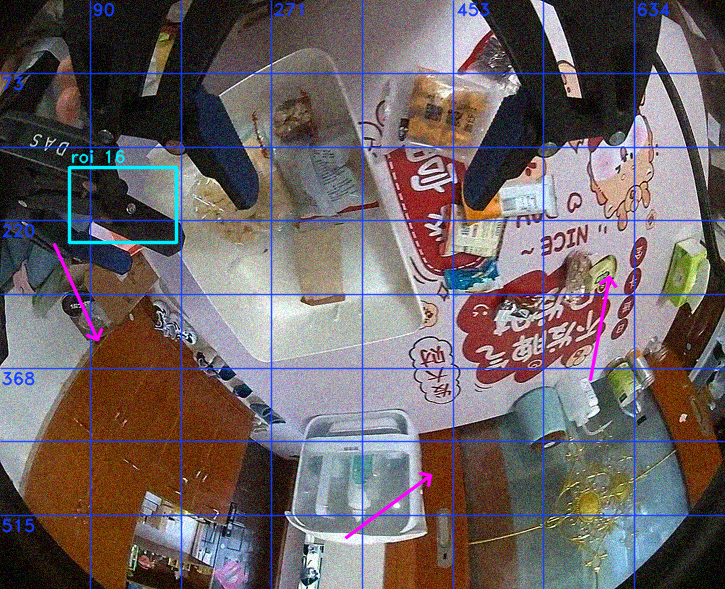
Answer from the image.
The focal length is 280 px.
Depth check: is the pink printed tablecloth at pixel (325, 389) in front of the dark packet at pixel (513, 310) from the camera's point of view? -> No
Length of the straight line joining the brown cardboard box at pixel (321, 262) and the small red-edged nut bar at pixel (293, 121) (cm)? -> Approximately 17.6 cm
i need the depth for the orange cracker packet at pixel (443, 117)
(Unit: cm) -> Approximately 22.5 cm
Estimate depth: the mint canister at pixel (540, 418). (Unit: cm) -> Approximately 46.5 cm
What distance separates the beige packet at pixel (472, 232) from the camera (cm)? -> Approximately 32.0 cm
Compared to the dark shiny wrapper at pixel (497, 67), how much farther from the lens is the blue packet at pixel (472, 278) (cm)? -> Approximately 13.7 cm
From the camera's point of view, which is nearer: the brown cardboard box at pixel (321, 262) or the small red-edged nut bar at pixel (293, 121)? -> The small red-edged nut bar
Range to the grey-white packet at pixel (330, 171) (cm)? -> Approximately 25.5 cm
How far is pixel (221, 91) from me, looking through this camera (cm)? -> Approximately 24.4 cm
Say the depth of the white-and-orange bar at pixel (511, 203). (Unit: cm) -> Approximately 28.3 cm
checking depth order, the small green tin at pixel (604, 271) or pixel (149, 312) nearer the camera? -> The small green tin at pixel (604, 271)
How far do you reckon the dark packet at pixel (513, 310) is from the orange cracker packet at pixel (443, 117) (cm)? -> Approximately 29.8 cm
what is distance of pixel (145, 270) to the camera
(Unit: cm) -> Approximately 122.9 cm
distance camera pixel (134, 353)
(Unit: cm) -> Approximately 119.9 cm
